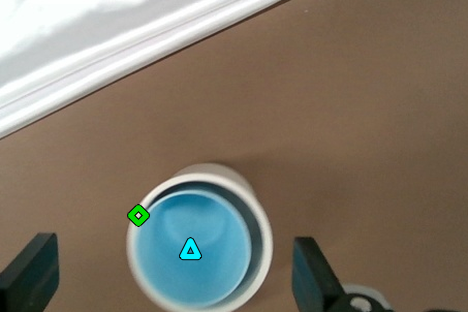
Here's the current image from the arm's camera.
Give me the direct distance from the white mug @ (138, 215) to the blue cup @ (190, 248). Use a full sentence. Taking depth into account, the white mug @ (138, 215) and the blue cup @ (190, 248) are 0.064 m apart.
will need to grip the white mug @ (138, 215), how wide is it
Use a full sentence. Width-wise, the white mug @ (138, 215) comes in at 0.094 m.
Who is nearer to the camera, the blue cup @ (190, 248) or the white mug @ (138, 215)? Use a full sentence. Comparing how far the blue cup @ (190, 248) and the white mug @ (138, 215) are from the camera, the nearer is the white mug.
